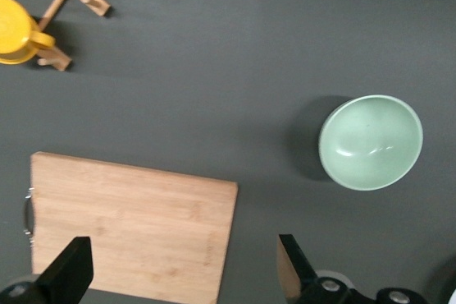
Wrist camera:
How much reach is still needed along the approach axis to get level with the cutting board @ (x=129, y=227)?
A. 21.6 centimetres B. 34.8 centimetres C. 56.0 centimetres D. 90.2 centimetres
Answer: B
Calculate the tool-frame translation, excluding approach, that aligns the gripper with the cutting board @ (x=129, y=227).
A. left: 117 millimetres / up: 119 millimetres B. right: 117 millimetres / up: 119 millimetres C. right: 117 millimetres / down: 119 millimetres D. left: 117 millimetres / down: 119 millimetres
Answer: D
